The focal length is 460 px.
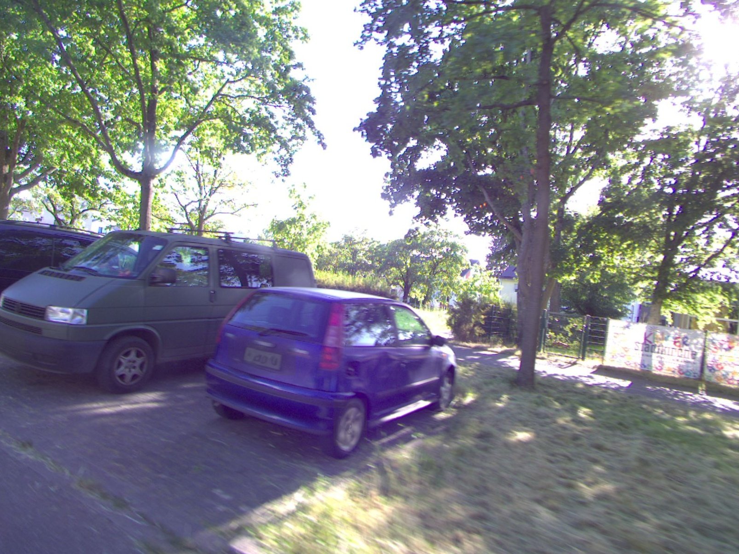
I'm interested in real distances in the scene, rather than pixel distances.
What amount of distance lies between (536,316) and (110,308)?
262 inches

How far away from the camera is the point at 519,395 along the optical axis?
7171 mm

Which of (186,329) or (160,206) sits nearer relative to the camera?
(186,329)

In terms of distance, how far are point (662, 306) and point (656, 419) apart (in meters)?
9.33

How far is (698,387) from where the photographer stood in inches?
473

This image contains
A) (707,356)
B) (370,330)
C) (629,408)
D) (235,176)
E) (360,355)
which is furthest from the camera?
(235,176)

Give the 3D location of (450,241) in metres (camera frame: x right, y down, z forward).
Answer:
(10.67, -4.53, 61.01)

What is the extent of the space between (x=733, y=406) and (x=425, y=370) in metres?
8.70

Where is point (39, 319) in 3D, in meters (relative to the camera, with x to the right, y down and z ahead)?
(-3.50, 0.43, 4.71)

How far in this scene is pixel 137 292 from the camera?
515 centimetres

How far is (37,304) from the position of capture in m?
4.70

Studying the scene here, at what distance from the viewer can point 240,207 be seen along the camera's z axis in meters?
25.7

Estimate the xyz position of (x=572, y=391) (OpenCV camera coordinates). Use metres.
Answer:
(3.75, 2.05, 8.52)

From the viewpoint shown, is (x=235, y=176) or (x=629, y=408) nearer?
(x=629, y=408)

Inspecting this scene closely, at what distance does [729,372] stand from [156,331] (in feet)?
49.3

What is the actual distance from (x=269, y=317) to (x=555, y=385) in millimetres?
6480

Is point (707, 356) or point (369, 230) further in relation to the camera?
point (369, 230)

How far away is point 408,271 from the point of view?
201 ft

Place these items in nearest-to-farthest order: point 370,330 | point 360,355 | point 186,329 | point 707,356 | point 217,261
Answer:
point 360,355, point 370,330, point 186,329, point 217,261, point 707,356

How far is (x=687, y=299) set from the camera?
14153mm

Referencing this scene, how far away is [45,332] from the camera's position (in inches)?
181

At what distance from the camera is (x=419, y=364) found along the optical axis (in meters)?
5.21

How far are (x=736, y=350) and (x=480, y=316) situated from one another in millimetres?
7218
